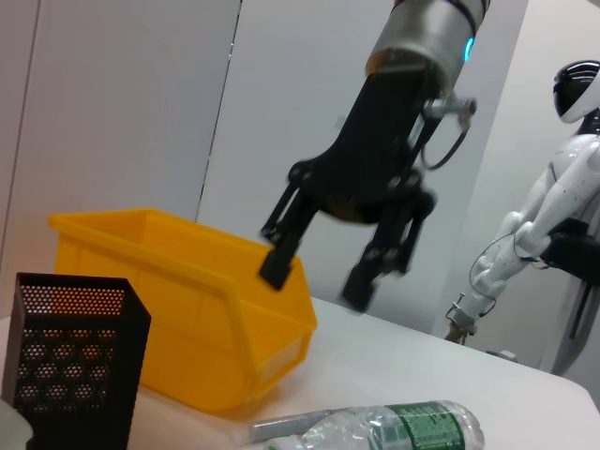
Say how much deeper the point at (594, 230) sits than the point at (182, 115). Reply in plain English. Answer: It's 3.6 ft deeper.
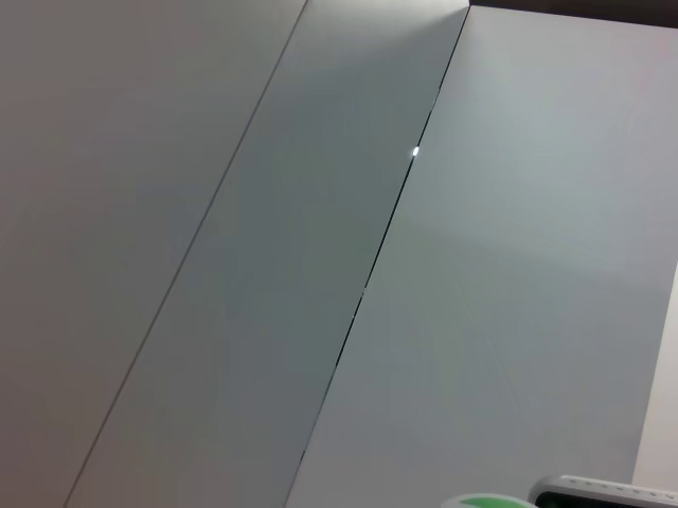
Say how much deeper the point at (521, 104) sits than the point at (368, 38). Reply in plain English. Answer: It's 0.7 ft deeper.
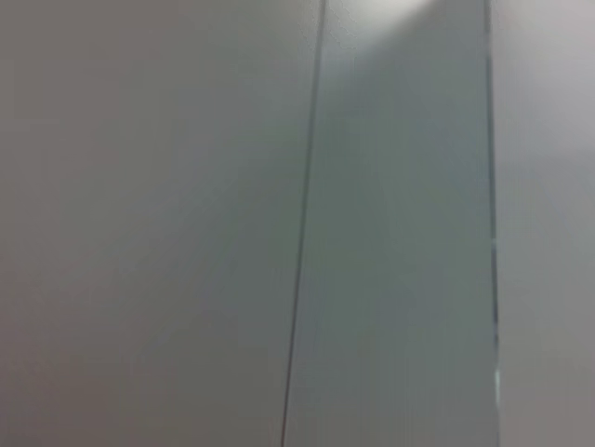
Say how much deeper the point at (283, 239) sits than the point at (52, 378). Reply in plain English. Answer: It's 0.5 ft deeper.
